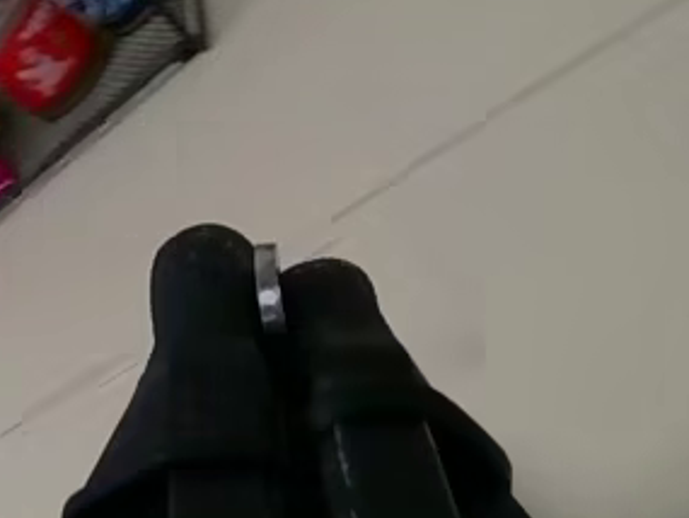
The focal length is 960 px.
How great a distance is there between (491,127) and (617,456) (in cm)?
11.8

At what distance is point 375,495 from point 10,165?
0.502m

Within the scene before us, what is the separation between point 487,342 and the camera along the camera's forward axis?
0.239m

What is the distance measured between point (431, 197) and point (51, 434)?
0.163 meters

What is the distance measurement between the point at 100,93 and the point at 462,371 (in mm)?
331

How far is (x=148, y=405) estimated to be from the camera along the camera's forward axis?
0.071 meters

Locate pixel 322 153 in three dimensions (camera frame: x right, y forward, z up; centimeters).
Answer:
(-0.8, 33.7, 3.7)

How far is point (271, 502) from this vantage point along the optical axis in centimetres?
6.2

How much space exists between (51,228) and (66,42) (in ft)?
0.390

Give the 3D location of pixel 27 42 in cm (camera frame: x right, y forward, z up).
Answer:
(-16.9, 48.8, 11.7)

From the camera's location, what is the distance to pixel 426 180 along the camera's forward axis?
0.960ft

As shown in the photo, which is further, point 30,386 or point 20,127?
point 20,127

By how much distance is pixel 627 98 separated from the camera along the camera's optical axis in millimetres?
262

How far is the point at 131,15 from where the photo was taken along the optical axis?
514mm

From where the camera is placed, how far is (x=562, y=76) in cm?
28.3

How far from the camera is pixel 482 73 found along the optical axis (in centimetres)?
30.6

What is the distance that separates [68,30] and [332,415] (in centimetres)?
47.6

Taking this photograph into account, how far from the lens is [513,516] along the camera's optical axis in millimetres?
70

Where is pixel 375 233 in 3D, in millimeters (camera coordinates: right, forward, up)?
(9, 292, 8)
